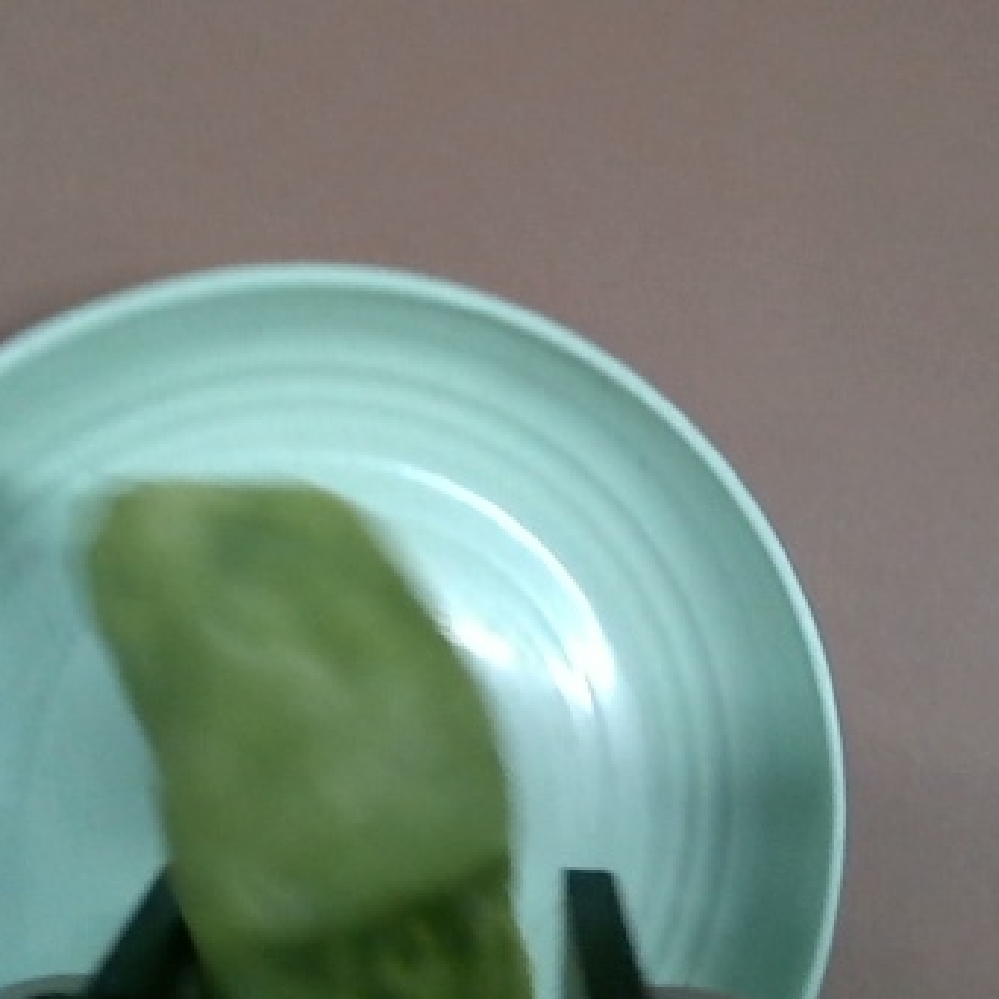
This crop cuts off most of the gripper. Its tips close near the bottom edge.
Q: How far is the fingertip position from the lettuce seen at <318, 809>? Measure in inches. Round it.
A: The lettuce seen at <318, 809> sits 2 in from the gripper's fingertips.
